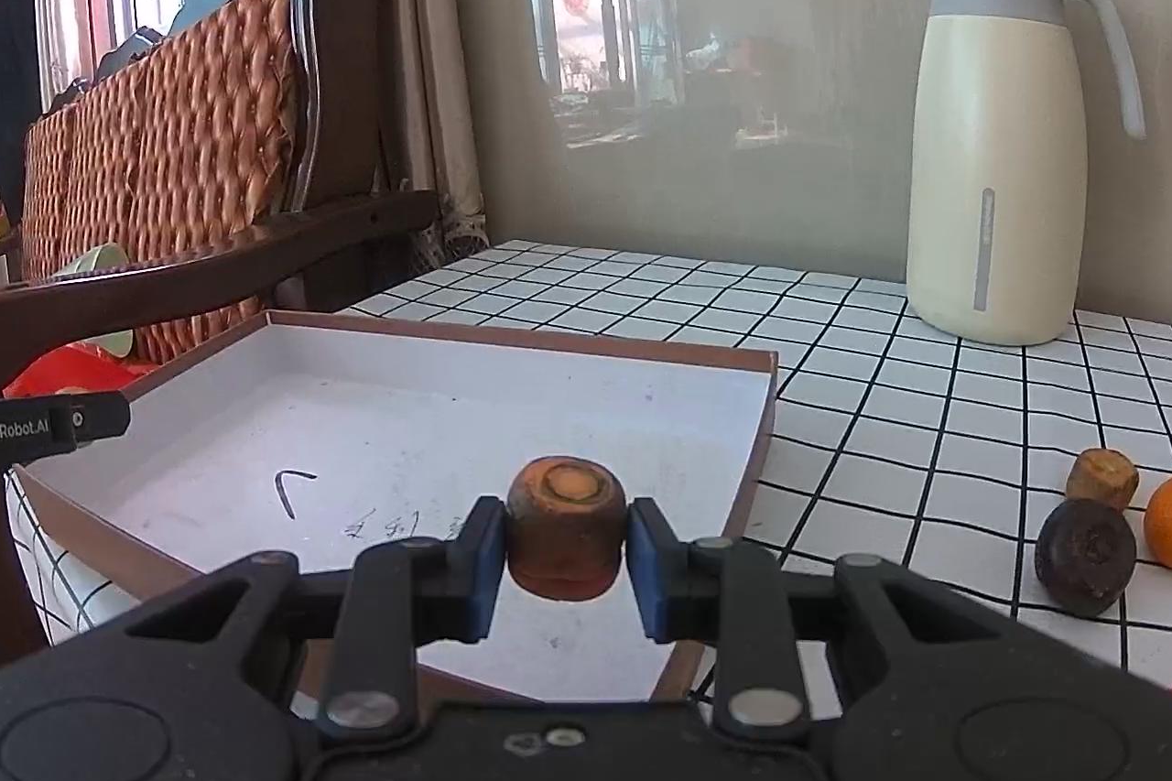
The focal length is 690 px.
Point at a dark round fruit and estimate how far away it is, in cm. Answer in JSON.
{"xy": [1085, 556], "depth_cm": 18.1}
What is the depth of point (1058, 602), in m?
0.191
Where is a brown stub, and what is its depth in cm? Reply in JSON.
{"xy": [1101, 478], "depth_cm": 21.9}
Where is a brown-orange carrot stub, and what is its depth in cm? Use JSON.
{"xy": [566, 533], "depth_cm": 13.2}
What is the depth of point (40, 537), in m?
0.280
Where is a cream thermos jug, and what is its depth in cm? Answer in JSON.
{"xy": [996, 144], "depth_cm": 35.2}
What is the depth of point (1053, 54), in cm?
32.0
